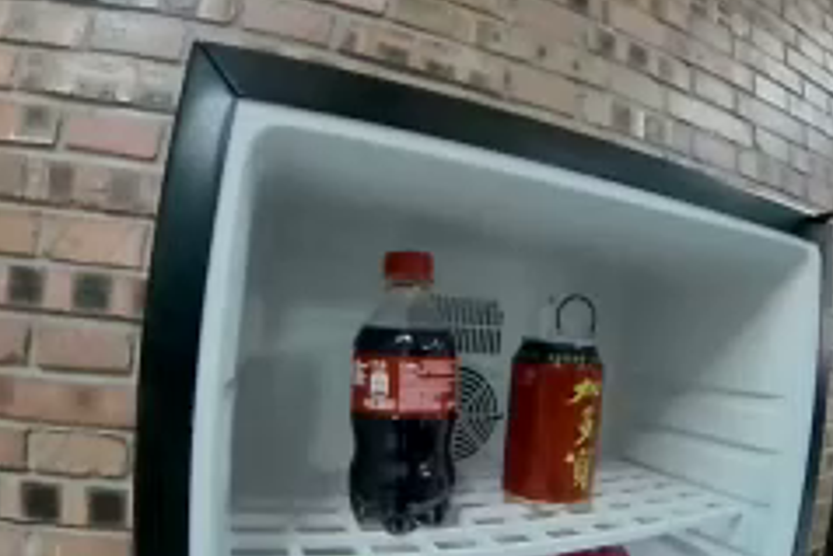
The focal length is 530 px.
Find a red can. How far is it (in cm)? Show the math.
Pixel: (554, 421)
Edges: (507, 397), (602, 404)
Size in the image = √((602 − 507)² + (404 − 397)²) = 95 px
True size ≈ 6.3 cm
Depth = focal length × true size ÷ size in the image = 530 × 6.3 ÷ 95 = 35.1 cm
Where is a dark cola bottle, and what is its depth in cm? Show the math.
Pixel: (404, 393)
Edges: (350, 390), (455, 393)
Size in the image = √((455 − 350)² + (393 − 390)²) = 105 px
True size ≈ 5.8 cm
Depth = focal length × true size ÷ size in the image = 530 × 5.8 ÷ 105 = 29.3 cm
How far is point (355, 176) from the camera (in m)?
0.254
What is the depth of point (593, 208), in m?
0.280
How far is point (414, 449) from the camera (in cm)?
28.3
